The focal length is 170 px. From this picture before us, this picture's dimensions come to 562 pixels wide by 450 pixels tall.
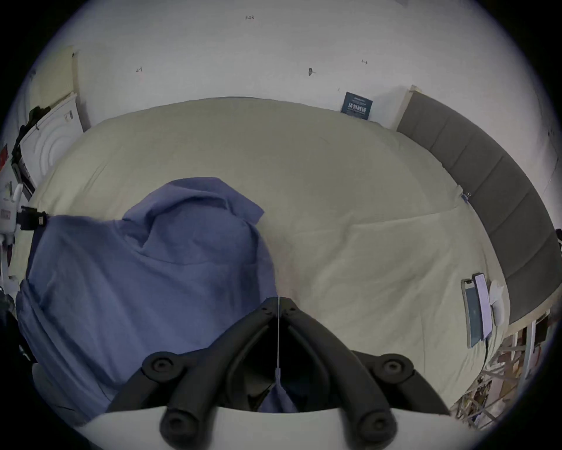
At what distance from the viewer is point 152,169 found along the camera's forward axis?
23.5cm

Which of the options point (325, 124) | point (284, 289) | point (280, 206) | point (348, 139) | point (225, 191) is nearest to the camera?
point (284, 289)

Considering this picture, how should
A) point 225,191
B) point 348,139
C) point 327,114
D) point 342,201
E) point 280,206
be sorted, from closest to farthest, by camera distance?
point 225,191
point 280,206
point 342,201
point 348,139
point 327,114

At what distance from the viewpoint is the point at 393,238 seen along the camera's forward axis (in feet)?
0.711

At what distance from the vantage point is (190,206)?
172 millimetres

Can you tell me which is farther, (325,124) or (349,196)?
(325,124)

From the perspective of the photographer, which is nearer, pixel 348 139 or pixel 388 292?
pixel 388 292

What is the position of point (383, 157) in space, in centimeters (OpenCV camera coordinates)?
(28.5, -19.0, 38.5)

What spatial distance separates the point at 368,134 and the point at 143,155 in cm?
68.7

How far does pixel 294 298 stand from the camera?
15.5 centimetres

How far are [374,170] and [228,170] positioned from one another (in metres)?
0.308

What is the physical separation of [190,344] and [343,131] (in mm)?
606

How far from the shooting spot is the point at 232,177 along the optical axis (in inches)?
9.57

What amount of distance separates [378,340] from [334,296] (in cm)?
7.6

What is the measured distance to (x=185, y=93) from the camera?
0.630 metres

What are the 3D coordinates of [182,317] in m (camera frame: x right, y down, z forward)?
(-0.094, 0.087, 0.125)

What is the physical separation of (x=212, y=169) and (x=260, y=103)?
22.19 inches

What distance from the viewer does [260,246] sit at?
6.75 inches

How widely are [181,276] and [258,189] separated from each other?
0.154 m

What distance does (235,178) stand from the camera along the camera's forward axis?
24.1 centimetres

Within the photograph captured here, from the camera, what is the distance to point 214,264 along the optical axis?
156mm

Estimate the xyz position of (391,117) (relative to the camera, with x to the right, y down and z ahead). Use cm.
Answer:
(69.8, -68.3, 75.2)
